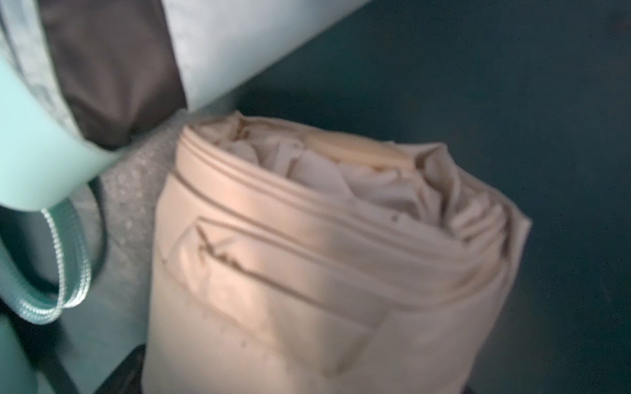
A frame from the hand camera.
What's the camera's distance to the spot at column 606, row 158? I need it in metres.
0.099 m
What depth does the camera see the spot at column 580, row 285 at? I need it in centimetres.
10.9 cm
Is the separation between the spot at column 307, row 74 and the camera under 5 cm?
no
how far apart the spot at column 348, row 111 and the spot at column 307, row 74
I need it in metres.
0.013 m
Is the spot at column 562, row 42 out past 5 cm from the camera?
yes
